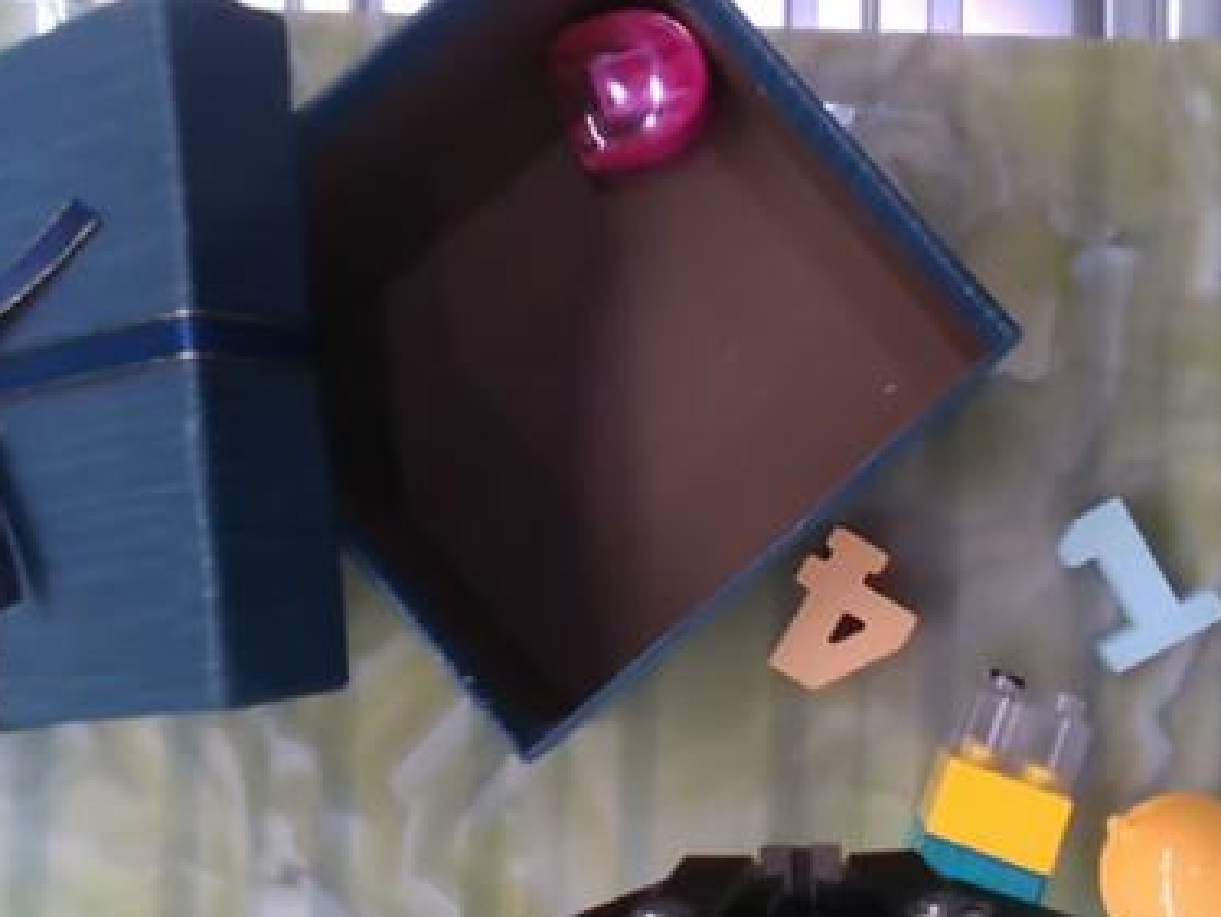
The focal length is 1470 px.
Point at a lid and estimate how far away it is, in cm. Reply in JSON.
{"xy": [14, 409], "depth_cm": 32.3}
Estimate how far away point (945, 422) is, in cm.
39.4
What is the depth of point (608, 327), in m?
0.395
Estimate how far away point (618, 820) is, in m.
0.387
